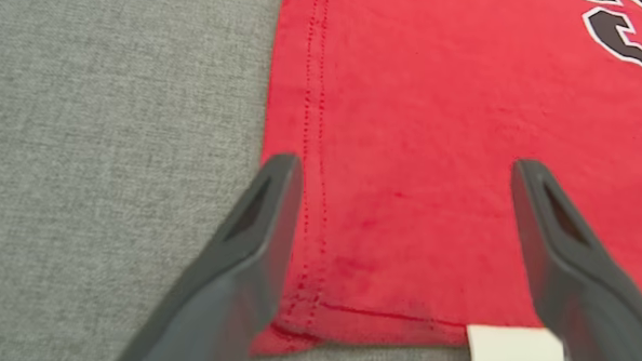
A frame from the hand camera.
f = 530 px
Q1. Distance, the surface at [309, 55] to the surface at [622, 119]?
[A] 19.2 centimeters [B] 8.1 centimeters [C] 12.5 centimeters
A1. [C] 12.5 centimeters

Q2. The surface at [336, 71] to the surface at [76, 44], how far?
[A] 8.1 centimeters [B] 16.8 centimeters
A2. [A] 8.1 centimeters

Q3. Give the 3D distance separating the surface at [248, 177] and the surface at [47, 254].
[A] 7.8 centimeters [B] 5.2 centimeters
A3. [B] 5.2 centimeters

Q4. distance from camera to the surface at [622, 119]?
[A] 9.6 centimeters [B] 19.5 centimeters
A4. [B] 19.5 centimeters

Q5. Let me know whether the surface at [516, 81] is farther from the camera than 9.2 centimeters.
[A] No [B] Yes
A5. [B] Yes

